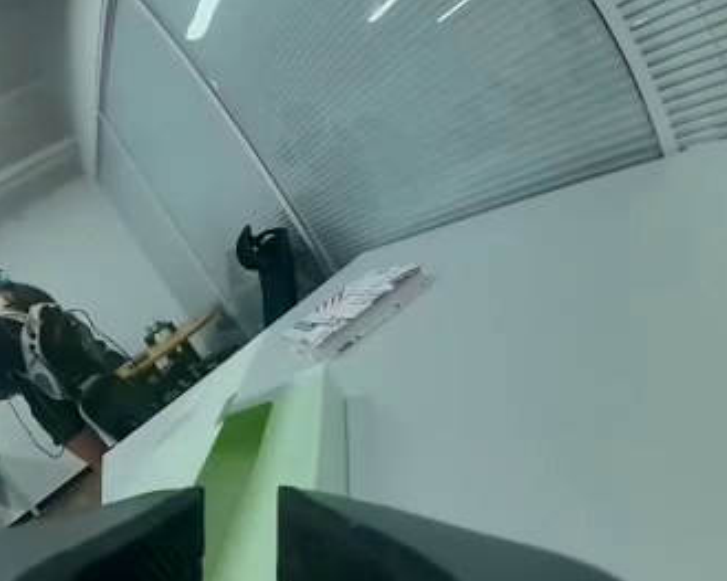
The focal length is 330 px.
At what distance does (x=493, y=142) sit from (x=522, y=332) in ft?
1.855

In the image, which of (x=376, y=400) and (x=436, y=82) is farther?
(x=436, y=82)

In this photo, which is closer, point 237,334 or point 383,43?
point 383,43

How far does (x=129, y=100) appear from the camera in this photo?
4.680 ft

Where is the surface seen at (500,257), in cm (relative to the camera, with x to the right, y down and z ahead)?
(22.3, -5.5, 56.9)

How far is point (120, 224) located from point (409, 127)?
2.934m

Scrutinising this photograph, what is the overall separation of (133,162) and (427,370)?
228.5cm

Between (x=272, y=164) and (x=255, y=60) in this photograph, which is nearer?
(x=255, y=60)

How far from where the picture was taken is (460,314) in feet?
1.524

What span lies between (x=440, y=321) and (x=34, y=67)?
3.545m

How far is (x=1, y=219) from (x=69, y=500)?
2733mm

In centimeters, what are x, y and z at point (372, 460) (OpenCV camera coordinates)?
(1.5, 15.0, 28.5)

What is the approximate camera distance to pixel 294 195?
1.219 meters

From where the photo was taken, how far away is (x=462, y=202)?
2.934 ft

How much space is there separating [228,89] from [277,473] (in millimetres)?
1283

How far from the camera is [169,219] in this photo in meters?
1.930

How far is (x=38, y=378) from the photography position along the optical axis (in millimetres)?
886

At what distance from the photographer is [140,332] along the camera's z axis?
2.578 m

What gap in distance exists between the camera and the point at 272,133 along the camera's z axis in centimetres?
110.0

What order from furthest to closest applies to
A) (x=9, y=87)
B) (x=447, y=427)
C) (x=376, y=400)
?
(x=9, y=87), (x=376, y=400), (x=447, y=427)

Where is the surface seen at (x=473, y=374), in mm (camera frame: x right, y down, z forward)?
(112, 80, 340)

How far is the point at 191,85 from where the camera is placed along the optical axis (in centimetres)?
114.5

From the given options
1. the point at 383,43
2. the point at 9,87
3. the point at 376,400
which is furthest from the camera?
the point at 9,87
